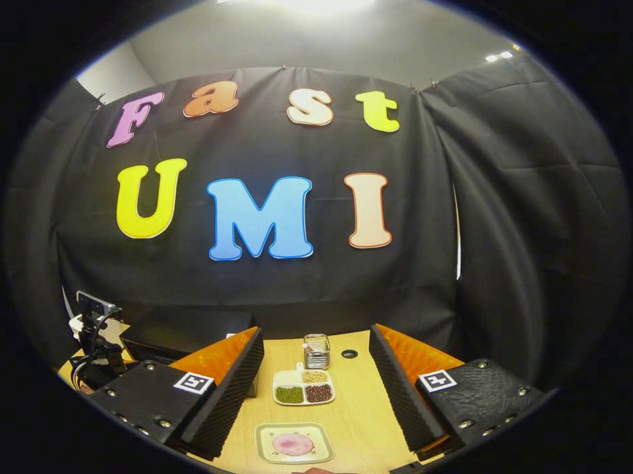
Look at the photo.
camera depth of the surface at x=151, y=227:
630 mm
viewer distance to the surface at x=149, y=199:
639 mm
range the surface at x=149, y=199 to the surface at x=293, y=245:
634 mm
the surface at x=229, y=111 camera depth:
669 mm
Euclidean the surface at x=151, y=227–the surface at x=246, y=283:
458 mm
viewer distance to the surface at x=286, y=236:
753 mm
